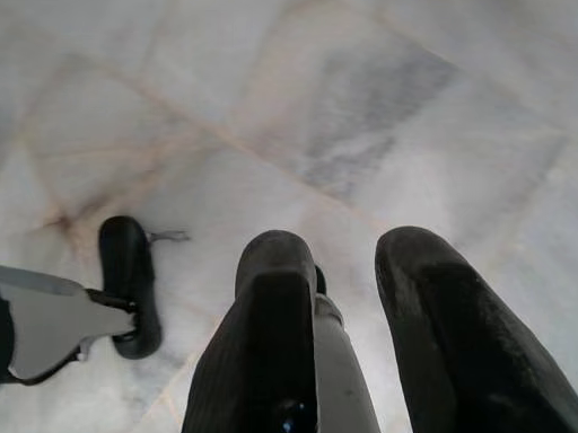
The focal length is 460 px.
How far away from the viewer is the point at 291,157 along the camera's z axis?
0.632 meters

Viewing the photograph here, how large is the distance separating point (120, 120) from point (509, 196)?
55.4cm

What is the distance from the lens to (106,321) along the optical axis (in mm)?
494

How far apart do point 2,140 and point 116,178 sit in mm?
174

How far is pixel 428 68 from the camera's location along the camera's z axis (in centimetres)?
63.2

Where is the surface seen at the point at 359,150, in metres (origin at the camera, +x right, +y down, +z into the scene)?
(0.098, -0.092, 0.632)

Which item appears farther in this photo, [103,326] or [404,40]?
[404,40]

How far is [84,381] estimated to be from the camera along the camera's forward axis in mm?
633

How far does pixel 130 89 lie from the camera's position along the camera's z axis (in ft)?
2.070

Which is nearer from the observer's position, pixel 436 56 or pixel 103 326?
pixel 103 326

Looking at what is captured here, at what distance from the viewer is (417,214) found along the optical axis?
634mm

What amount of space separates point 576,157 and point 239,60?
485 millimetres

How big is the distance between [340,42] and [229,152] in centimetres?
21.7

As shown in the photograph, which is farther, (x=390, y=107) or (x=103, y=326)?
(x=390, y=107)

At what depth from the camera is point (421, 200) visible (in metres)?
0.634

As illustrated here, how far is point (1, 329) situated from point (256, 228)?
365 millimetres

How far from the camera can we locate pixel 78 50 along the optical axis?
24.88 inches

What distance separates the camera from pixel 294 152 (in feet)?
2.074

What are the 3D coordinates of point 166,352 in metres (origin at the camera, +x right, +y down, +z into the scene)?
(-0.173, 0.191, 0.633)

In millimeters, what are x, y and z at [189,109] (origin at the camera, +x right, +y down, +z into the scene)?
(-140, -149, 631)

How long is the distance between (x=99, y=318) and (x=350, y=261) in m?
0.330
